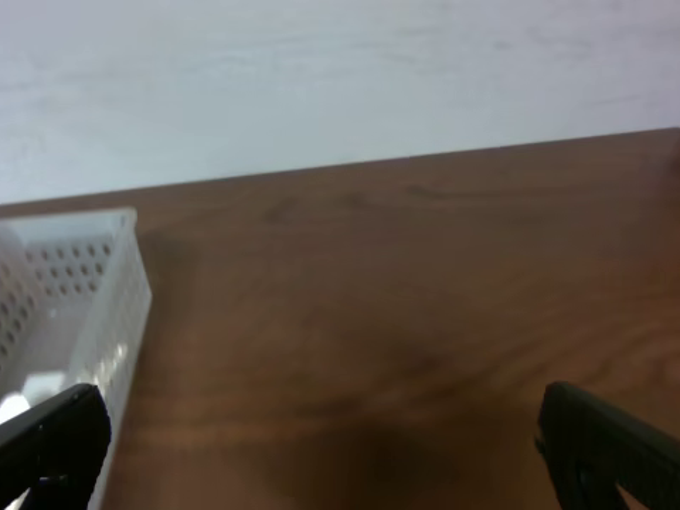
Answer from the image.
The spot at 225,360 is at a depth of 36.6 cm.
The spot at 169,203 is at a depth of 53.3 cm.
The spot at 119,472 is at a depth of 29.9 cm.
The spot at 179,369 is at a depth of 36.1 cm.
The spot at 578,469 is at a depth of 8.5 cm.
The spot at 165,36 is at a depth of 44.6 cm.
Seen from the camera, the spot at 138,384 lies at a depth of 35.1 cm.
